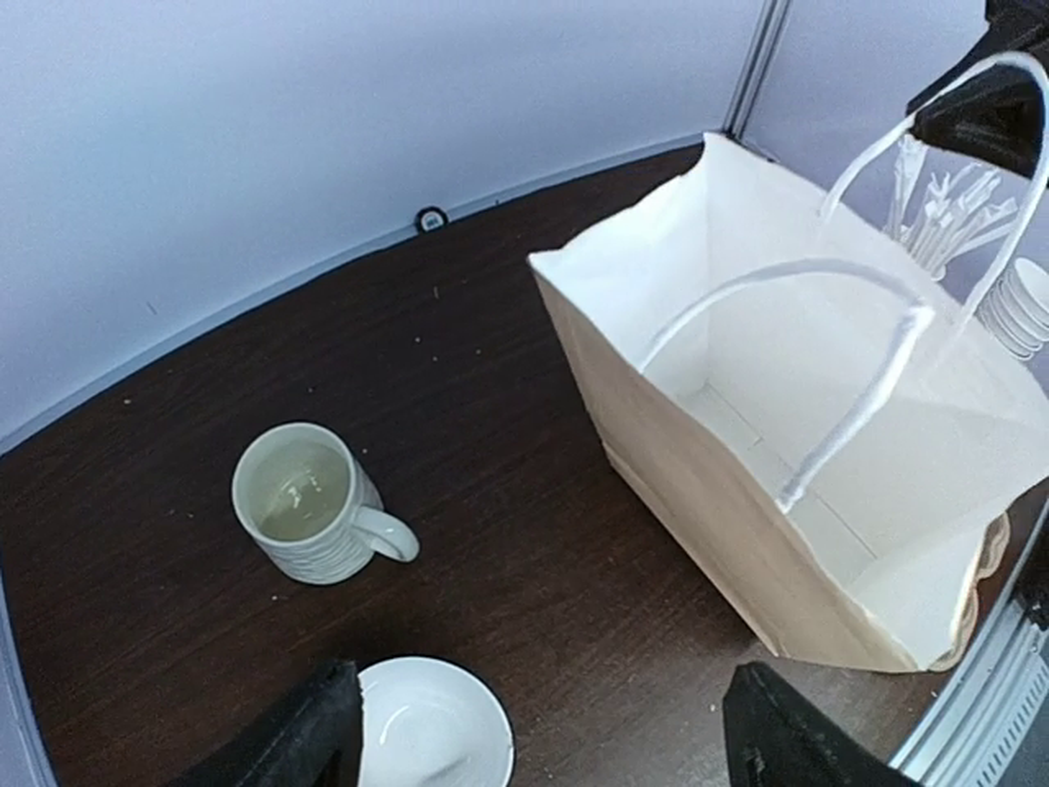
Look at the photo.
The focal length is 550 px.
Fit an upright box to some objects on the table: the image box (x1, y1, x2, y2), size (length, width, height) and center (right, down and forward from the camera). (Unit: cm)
white mug: [231, 423, 420, 585], [12.6, 9.4, 8.5], [-14.8, 9.3, 37.2] cm

